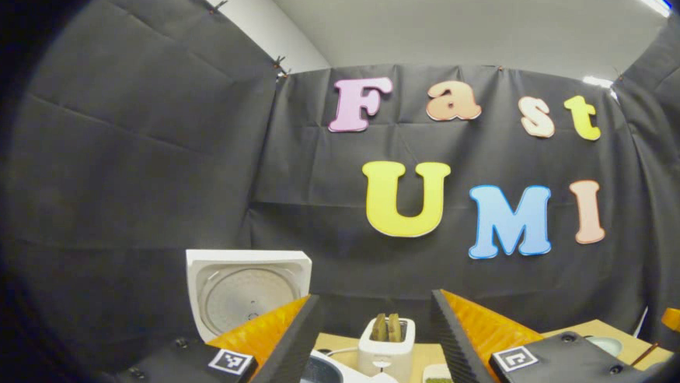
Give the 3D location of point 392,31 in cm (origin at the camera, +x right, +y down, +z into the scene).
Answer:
(52.0, -209.2, 226.0)

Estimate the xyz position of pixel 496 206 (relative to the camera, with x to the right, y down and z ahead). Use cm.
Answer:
(60.6, 7.1, 83.1)

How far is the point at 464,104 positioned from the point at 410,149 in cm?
37.7

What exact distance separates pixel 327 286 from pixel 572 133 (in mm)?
1406

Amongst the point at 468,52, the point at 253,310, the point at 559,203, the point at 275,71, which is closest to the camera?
the point at 253,310

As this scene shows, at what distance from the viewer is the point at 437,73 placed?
1100 mm

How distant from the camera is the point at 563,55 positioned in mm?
1494

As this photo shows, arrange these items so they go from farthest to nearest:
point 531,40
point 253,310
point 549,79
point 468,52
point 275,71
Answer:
point 468,52 > point 531,40 > point 275,71 > point 549,79 > point 253,310

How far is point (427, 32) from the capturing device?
2.113 metres

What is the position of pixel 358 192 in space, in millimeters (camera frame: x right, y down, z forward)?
(79, 6, 1053)

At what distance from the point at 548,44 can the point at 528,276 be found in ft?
9.045

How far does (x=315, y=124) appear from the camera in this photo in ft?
4.078

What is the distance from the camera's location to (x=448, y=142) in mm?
974

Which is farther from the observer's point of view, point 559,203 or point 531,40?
point 531,40

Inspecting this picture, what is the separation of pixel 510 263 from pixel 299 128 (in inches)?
48.50

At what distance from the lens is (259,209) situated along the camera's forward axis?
1185 millimetres

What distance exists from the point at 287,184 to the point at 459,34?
2.564m

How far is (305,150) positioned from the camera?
1.209 metres

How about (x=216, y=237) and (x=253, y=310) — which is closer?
(x=253, y=310)

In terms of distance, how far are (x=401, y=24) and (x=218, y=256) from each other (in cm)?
292.2

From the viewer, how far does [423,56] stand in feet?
8.356

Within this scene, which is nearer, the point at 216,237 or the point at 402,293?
the point at 402,293

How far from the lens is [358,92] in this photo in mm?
1219
